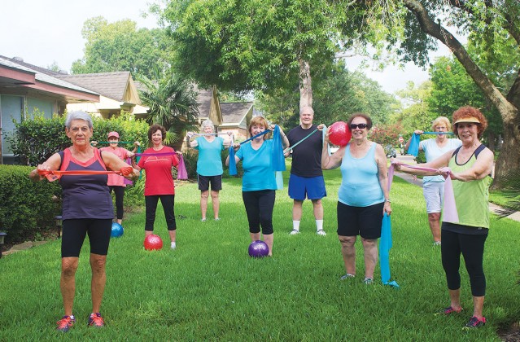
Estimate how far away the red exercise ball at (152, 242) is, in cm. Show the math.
Opposite edges: (143, 242), (162, 242)
Physical size ≈ 30.9 cm
Size in the image = 162 - 143 = 19 px
Focal length ≈ 450 px
Distance = focal length · physical size / size in the image = 450 · 30.9 / 19 = 731.8 cm
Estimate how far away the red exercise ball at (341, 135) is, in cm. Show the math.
Opposite edges: (340, 121), (340, 147)
Physical size ≈ 30.1 cm
Size in the image = 147 - 121 = 26 px
Distance = focal length · physical size / size in the image = 450 · 30.1 / 26 = 521.0 cm
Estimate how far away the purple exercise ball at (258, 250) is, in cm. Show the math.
Opposite edges: (248, 249), (268, 249)
Physical size ≈ 30.3 cm
Size in the image = 268 - 248 = 20 px
Distance = focal length · physical size / size in the image = 450 · 30.3 / 20 = 681.8 cm
